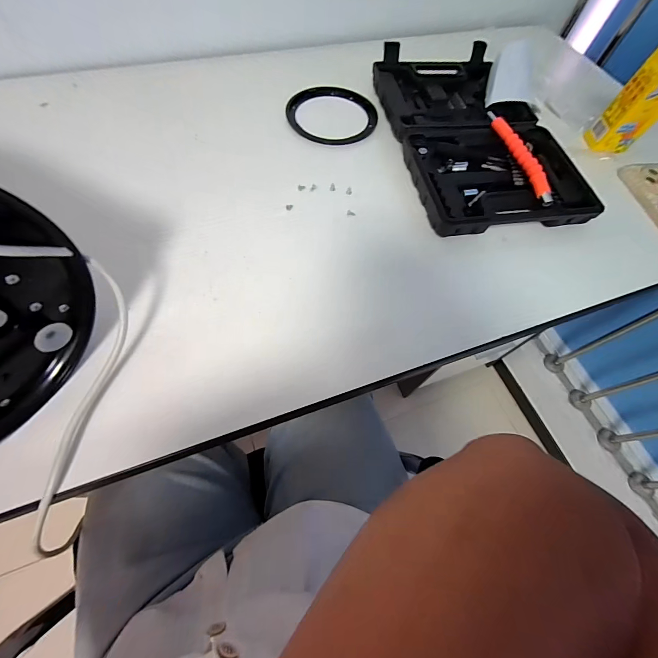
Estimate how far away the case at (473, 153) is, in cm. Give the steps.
Opposite edges: (385, 44), (603, 210)
True size ≈ 38.2 cm
Size in pixels = √((603 - 385)² + (210 - 44)²) = 274 px
Focal length ≈ 320 px
Distance from the camera = focal length · true size / size in pixels = 320 · 38.2 / 274 = 44.6 cm
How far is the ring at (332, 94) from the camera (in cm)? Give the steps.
Opposite edges: (285, 111), (377, 121)
True size ≈ 13.8 cm
Size in pixels = √((377 - 285)² + (121 - 111)²) = 93 px
Distance from the camera = focal length · true size / size in pixels = 320 · 13.8 / 93 = 47.5 cm
